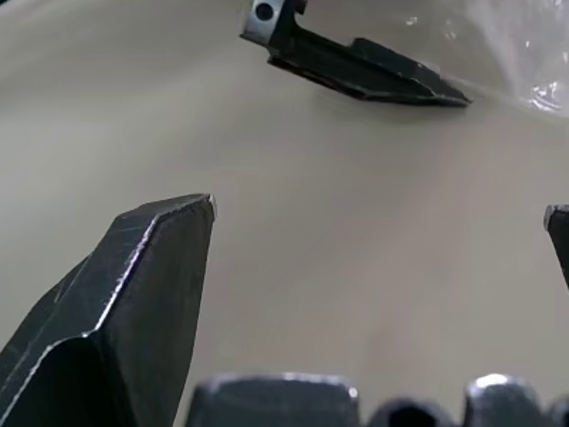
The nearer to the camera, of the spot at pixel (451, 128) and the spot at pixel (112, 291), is the spot at pixel (112, 291).
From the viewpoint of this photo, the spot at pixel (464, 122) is 19.4 cm away.
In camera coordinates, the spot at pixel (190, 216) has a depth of 9.0 cm.
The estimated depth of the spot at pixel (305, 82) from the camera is 21.6 cm.
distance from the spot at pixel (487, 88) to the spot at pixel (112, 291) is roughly 17.3 cm
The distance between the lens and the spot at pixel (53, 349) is 6.0 cm.
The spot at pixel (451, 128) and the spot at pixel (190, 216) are 13.2 cm apart.
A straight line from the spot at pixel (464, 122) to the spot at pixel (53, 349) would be 16.7 cm long.
